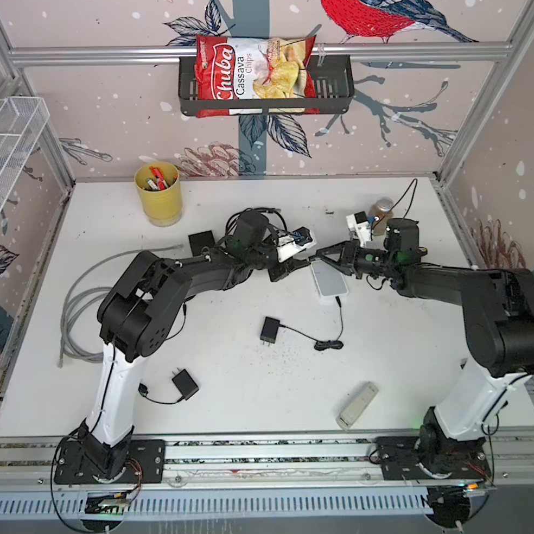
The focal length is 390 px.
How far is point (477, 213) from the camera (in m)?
1.121
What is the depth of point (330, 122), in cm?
113.8
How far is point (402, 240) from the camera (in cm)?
78.4
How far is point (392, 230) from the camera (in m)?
0.804
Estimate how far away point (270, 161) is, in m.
1.237
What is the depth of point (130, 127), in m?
1.135
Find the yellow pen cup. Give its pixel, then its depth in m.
(160, 191), 1.003 m
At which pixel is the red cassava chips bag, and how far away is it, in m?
(226, 67), 0.888 m
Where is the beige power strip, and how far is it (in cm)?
(364, 396), 79.0 cm
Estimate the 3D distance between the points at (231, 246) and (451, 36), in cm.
72.9
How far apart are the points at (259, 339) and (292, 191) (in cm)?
47.7
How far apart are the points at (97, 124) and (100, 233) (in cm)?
30.7
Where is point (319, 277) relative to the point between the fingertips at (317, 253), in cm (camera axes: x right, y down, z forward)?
1.5, 6.4, 4.6
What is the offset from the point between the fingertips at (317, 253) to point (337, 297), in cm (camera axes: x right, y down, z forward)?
5.5, 10.9, 2.3
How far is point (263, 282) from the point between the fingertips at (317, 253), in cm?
15.2
